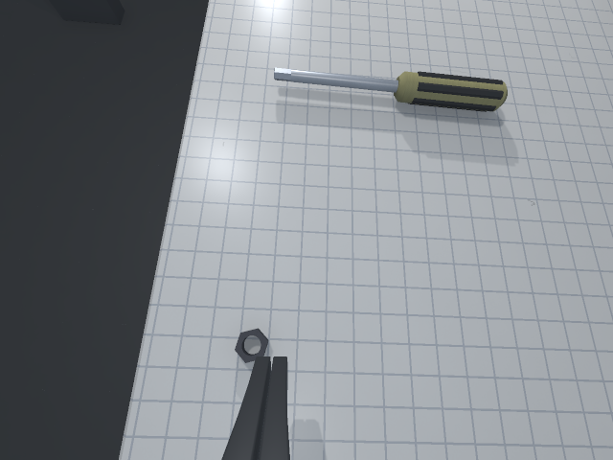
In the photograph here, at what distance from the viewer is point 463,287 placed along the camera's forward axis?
14.7cm

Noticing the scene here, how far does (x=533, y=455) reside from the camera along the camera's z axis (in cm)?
12.6

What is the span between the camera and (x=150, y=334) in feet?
0.43

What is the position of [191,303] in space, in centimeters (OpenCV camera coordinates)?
(-5.5, 3.5, 13.7)

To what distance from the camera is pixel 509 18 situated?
208mm

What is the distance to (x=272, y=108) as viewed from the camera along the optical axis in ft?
0.57

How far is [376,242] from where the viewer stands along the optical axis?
0.15 metres

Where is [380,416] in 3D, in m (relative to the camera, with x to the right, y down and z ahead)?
(0.033, 0.082, 0.127)

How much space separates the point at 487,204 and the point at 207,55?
192 mm

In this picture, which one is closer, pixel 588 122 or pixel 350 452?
pixel 350 452

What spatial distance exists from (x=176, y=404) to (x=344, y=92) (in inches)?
7.41

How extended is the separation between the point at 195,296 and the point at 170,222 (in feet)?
0.13

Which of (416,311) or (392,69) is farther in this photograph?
(392,69)

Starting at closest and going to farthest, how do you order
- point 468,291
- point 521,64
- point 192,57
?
point 468,291 → point 521,64 → point 192,57

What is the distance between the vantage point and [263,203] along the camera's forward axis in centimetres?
15.5

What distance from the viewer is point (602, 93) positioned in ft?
0.63

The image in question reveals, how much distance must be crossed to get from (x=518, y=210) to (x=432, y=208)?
0.163 feet

